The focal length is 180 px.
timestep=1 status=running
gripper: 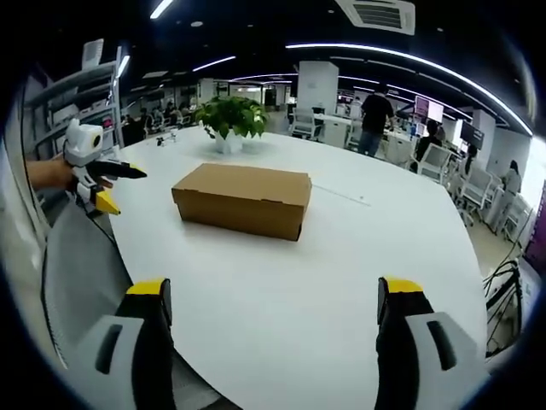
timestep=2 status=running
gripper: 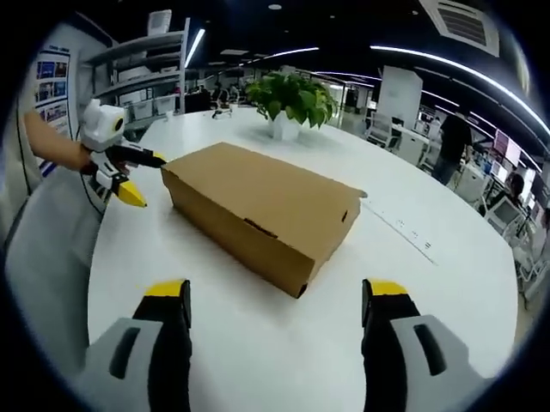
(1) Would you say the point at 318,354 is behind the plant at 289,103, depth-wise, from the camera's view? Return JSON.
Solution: {"value": false}
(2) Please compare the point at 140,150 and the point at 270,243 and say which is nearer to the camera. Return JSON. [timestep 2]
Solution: {"value": "point at 270,243"}
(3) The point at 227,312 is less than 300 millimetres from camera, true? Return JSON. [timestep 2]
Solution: {"value": true}
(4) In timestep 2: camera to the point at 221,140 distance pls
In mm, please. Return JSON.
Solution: {"value_mm": 686}
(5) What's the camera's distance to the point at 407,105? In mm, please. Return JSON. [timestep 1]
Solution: {"value_mm": 4047}
